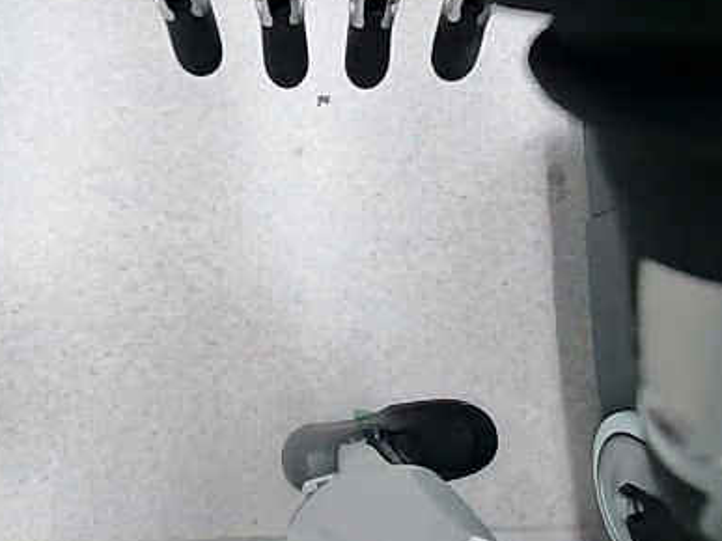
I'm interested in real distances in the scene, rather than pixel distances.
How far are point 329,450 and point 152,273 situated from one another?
0.228 m

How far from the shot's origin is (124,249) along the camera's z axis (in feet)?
1.760

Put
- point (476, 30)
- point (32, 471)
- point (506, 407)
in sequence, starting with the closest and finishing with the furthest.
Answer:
point (476, 30) → point (32, 471) → point (506, 407)

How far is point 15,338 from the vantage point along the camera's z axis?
50.7 cm

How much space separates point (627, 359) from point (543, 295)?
114 mm

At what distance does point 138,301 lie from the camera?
529 mm

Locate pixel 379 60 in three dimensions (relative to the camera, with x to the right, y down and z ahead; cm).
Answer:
(0.6, -6.8, 18.7)

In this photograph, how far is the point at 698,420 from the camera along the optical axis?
8.4cm

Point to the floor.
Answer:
[15,340]

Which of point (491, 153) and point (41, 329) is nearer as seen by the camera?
point (41, 329)

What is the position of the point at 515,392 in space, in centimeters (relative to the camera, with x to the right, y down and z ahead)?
(14.8, 11.7, 56.4)

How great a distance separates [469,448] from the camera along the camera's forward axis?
0.521m

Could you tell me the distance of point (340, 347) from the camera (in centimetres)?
54.8

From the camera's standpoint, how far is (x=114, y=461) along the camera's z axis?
0.499m

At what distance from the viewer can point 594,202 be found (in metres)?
0.548

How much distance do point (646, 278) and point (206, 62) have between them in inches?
5.76

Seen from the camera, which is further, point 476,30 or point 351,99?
point 351,99

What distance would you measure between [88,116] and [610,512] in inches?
23.26
